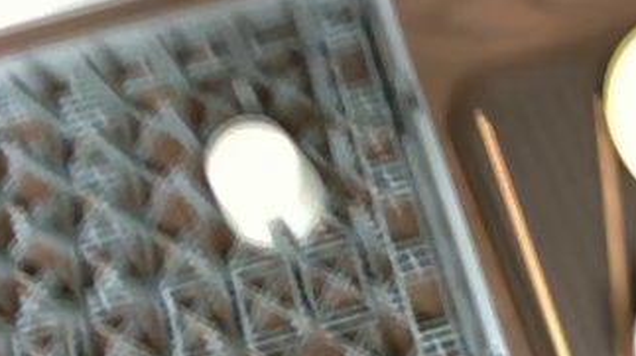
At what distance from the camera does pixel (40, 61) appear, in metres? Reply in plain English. Depth: 0.532 m.
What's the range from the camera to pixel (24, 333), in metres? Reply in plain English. About 0.474 m from the camera.
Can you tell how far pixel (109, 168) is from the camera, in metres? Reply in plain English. About 0.507 m from the camera.
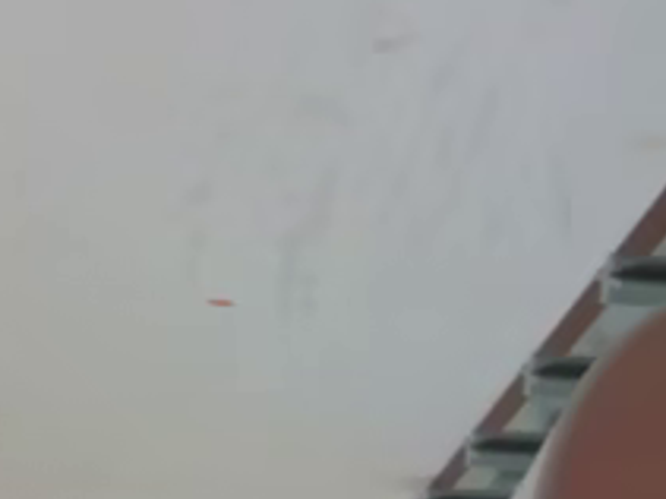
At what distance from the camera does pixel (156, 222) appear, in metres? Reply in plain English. Depth: 0.433 m.
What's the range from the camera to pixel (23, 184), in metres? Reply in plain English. About 0.410 m from the camera.
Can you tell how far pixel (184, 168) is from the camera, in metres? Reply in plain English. About 0.407 m from the camera.
